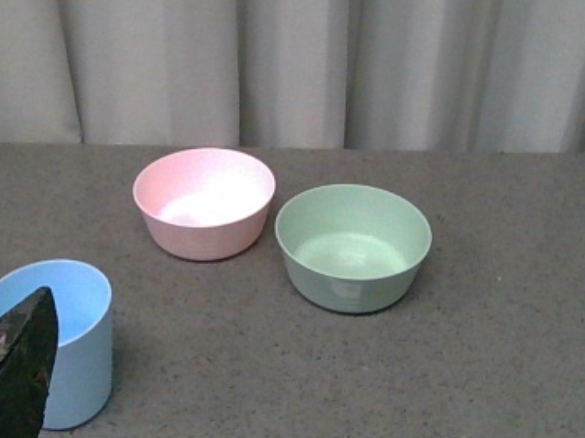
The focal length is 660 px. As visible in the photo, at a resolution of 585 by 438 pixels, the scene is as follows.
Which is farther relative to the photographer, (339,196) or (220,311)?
(339,196)

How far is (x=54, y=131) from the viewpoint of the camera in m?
0.704

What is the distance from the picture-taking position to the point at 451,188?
0.656 metres

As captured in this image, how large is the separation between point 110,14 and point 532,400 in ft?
1.630

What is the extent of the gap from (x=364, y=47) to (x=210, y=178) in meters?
0.220

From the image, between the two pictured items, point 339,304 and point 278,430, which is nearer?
point 278,430

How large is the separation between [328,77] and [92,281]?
0.348 metres

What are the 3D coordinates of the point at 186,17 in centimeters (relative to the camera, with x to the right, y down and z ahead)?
(-10.1, -19.3, 61.6)

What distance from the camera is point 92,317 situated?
1.423ft

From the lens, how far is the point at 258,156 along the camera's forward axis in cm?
69.8

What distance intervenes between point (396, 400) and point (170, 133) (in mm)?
391

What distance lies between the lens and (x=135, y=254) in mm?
559

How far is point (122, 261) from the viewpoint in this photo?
55.1cm

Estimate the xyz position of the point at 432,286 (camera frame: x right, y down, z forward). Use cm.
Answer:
(11.0, 5.2, 53.6)

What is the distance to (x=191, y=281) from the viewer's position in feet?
1.751

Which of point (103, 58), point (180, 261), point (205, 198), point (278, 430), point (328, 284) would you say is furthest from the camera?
point (103, 58)

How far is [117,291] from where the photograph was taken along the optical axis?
523 millimetres

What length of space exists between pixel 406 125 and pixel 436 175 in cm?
7.6

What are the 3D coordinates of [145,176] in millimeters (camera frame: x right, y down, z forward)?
(-130, -38, 577)

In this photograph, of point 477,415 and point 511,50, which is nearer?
point 477,415

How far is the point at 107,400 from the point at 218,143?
35.1 cm

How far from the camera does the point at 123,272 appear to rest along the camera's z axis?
53.9 cm

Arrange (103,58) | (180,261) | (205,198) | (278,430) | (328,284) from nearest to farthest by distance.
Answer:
(278,430) → (328,284) → (180,261) → (205,198) → (103,58)
